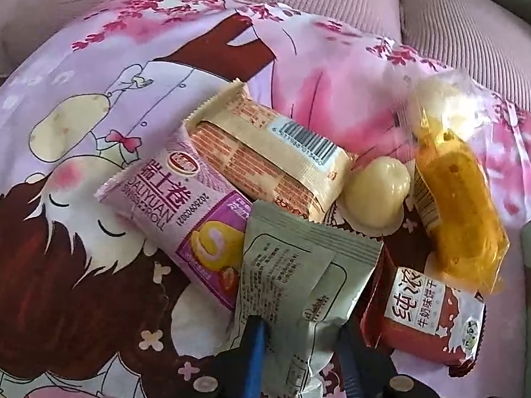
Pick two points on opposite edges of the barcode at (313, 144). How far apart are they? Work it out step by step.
Real span ≈ 3.2 cm
Edge pixels: (285, 122), (330, 157)
Span in the image = sqrt((330 - 285)^2 + (157 - 122)^2) = 57 px
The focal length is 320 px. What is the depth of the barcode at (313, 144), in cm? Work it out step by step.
Distance from the camera = focal length * real span / span in the image = 320 * 3.2 / 57 = 18.0 cm
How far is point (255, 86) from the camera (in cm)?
21.0
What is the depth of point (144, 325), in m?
0.15
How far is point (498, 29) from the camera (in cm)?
41.0
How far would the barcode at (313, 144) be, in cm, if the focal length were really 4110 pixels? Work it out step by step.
Distance from the camera = focal length * real span / span in the image = 4110 * 3.2 / 57 = 230.7 cm
